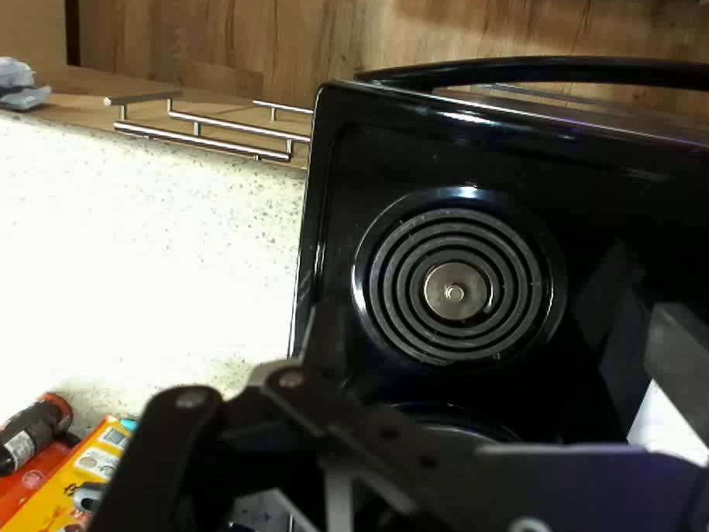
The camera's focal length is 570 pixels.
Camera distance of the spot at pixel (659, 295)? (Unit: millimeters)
465

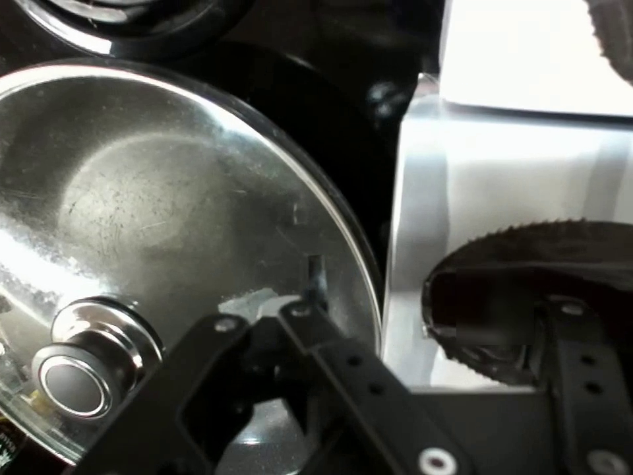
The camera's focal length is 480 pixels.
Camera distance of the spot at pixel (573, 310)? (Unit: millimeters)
123

